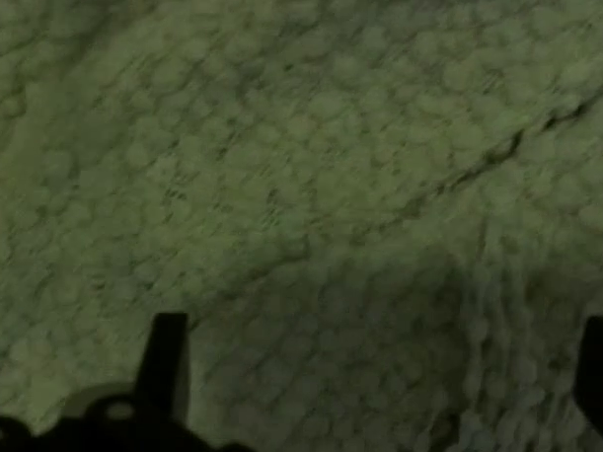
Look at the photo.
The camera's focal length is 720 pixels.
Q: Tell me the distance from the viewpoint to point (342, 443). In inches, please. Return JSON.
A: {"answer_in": 7.8}
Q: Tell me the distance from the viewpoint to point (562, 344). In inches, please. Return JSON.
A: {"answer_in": 7.5}
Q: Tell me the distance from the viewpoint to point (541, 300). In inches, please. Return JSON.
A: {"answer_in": 7.6}
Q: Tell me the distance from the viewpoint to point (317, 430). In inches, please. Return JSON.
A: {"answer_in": 7.7}
